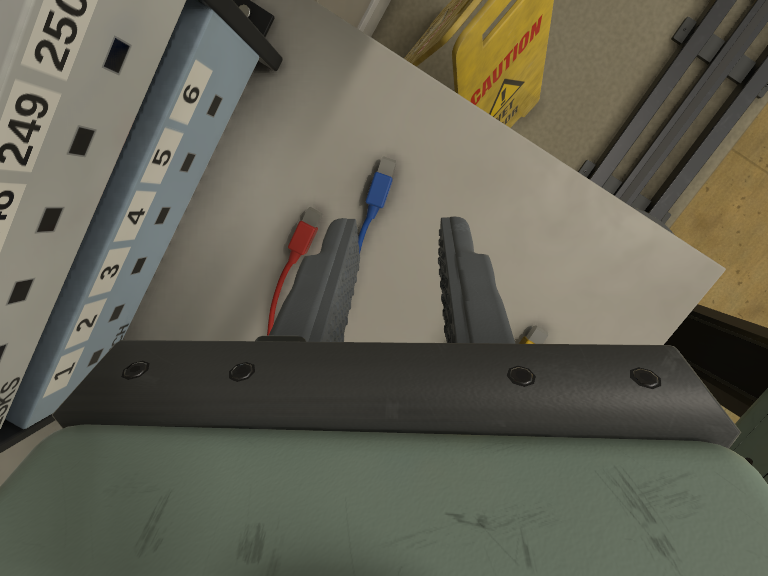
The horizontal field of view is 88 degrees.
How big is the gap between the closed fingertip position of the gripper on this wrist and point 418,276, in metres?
0.18

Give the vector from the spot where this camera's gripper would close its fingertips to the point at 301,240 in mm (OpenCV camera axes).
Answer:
(-74, -20, 167)

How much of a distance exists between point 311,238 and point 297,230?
13mm

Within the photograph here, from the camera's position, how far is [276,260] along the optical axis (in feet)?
1.14

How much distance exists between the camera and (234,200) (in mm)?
340

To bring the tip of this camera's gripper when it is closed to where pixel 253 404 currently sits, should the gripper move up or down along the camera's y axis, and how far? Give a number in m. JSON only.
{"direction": "down", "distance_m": 0.039}

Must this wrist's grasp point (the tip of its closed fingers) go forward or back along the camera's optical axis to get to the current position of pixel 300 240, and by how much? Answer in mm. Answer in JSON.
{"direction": "forward", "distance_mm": 167}

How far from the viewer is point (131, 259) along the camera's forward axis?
0.28 meters

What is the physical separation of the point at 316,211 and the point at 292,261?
0.05 metres

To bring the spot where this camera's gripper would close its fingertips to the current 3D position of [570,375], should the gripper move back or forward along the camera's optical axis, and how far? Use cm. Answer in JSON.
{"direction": "back", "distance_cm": 9.3}

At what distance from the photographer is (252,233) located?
345mm

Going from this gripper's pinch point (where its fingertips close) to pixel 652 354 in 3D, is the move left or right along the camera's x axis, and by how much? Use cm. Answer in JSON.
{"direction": "right", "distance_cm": 4.3}

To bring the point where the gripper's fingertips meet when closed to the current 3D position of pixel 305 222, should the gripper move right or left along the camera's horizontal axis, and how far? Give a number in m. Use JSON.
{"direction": "left", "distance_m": 0.070}

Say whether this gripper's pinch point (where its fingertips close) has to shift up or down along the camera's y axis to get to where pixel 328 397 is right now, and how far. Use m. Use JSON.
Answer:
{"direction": "down", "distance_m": 0.038}

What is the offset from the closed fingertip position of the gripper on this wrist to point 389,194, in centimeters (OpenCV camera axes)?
(-0.1, -5.8, 16.8)

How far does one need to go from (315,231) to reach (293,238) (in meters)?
0.02

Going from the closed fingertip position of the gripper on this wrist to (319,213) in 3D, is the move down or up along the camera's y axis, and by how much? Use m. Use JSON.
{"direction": "up", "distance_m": 0.041}

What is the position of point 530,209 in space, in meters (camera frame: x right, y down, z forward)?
(0.119, -0.064, 0.325)

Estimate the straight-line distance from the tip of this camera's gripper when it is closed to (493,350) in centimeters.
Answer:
9.4

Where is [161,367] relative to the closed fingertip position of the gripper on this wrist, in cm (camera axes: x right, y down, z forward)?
(-4.8, 3.5, -8.7)
